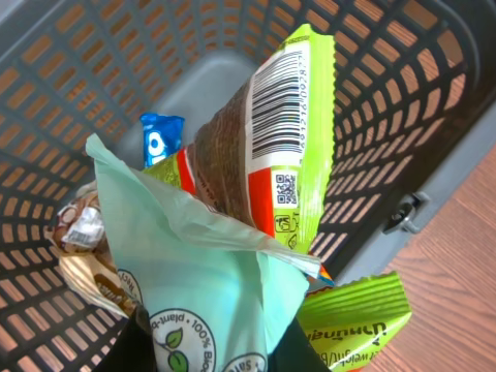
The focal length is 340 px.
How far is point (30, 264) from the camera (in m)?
0.351
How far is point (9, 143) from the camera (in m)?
0.304
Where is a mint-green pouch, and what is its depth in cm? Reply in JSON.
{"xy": [213, 277], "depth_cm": 6.6}
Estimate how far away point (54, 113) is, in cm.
32.3
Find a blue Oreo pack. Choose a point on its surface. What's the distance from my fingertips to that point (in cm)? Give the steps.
Where the fingertips would meet: at (203, 305), depth: about 9.5 cm
Blue Oreo pack: at (162, 127), depth: about 43.0 cm
Forward = object depth - fingertip depth = 43.0 - 9.5 = 33.5 cm
Right of the fingertips: about -5.6 cm
Down from the fingertips: about -11.0 cm
Distance = sqrt(forward^2 + right^2 + down^2) = sqrt(33.5^2 + (-5.6)^2 + (-11.0)^2) = 35.7 cm
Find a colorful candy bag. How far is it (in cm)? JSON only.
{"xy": [355, 314], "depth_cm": 9.7}
